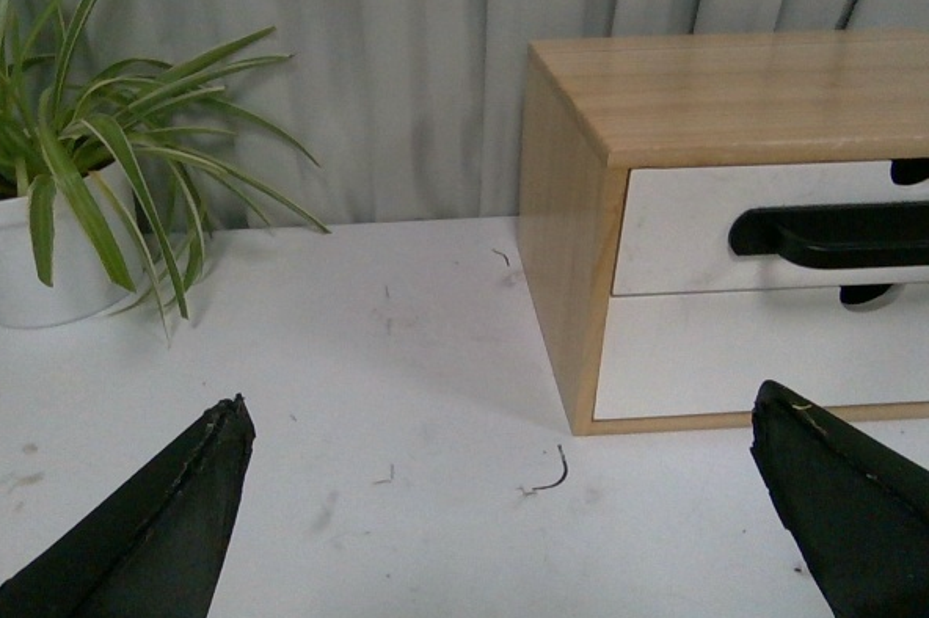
**Question:** tcp to the drawer at (x=680, y=217) along the approach axis, how far
Give it in centimeters.
**Answer:** Approx. 22.1 cm.

**Question:** my fingertips and the black handle: how far apart? Give it in centimeters.
**Answer:** approx 29.9 cm

**Question:** Work out how far left or right the drawer at (x=680, y=217) is from the claw. Give it in centimeters.
**Answer:** About 12.6 cm right.

